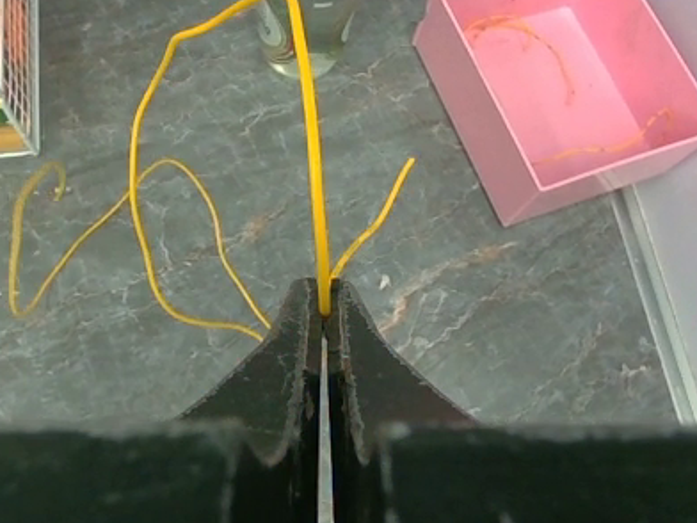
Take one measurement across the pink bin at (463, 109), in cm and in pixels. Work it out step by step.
Actual size: about 16.5 cm
Opposite edges: (452, 123), (660, 23)
Size in the image = sqrt((660 - 452)^2 + (123 - 23)^2) = 231 px
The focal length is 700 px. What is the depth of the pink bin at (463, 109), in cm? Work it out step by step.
Distance from the camera = focal length * actual size / size in the image = 700 * 16.5 / 231 = 50.0 cm
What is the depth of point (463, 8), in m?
0.518
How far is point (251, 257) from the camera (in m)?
0.470
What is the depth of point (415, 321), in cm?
46.9
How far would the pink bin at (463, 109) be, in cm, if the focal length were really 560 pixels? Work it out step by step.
Distance from the camera = focal length * actual size / size in the image = 560 * 16.5 / 231 = 40.0 cm
